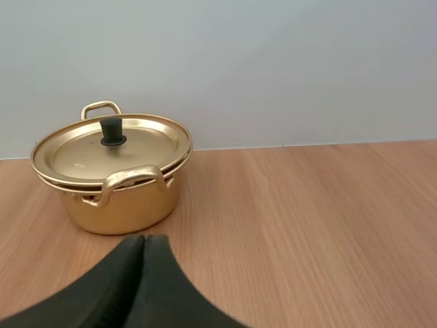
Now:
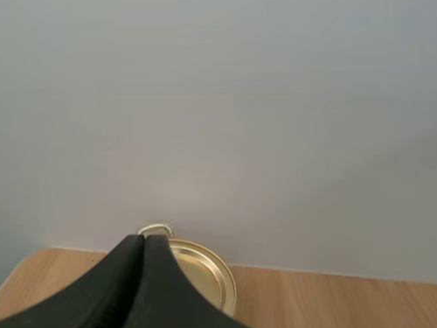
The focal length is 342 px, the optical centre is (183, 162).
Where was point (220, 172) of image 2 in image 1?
[162, 30]
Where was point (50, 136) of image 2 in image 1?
out of view
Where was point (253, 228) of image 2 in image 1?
[207, 100]
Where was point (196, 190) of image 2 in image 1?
[139, 58]
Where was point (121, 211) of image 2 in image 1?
[61, 99]
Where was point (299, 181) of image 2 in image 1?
[247, 31]
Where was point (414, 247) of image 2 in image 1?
[371, 99]
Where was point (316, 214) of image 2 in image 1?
[270, 72]
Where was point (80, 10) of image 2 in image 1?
out of view
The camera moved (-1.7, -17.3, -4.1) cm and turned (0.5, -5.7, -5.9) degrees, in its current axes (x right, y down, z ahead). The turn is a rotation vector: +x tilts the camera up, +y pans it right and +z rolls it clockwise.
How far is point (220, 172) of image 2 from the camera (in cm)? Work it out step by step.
Match in image 1: (162, 30)
Lens distortion: small
Without the rotation = (162, 30) rotated by (-0.5, 5.7, 5.9) degrees = (210, 34)
Shift in y = 34 - 172 = -138 px
Pixels from centre = 34 - 162 = -128 px
Depth = (focal length * move down - pixels from centre * move ahead) / shift = (342 * (-17.3) - (-128) * (-4.1)) / (-138) = (-5916.6 - 524.8) / (-138) = -6441.4 / (-138) = 46.7 cm
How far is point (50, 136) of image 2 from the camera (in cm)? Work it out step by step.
Match in image 1: out of view, so can't triangulate
Depth by eye ~ 47.2 cm
